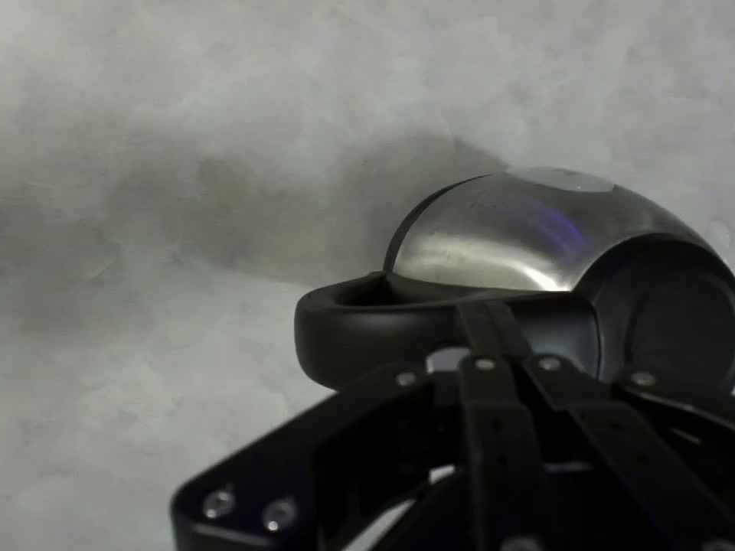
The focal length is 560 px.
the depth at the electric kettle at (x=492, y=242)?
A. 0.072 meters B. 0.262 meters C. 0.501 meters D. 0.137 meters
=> B
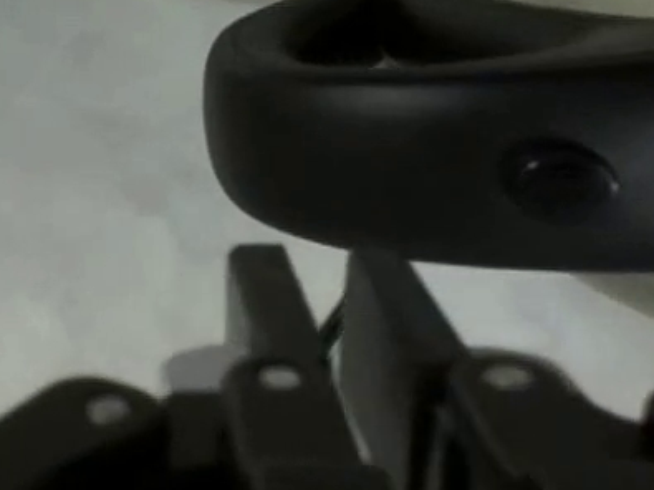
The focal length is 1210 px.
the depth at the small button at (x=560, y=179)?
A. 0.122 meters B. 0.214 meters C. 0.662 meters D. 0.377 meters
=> B
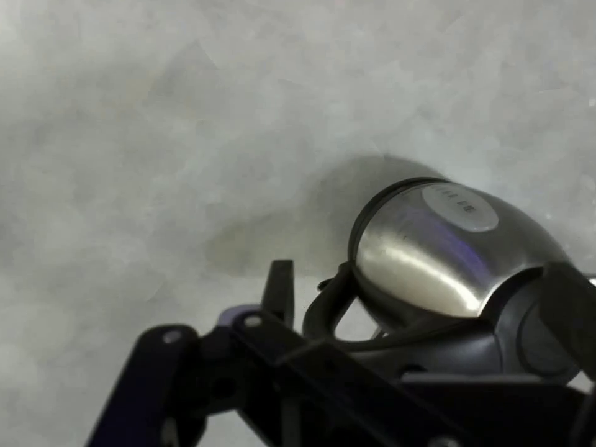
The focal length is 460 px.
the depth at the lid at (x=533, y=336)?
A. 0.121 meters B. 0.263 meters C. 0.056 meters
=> B
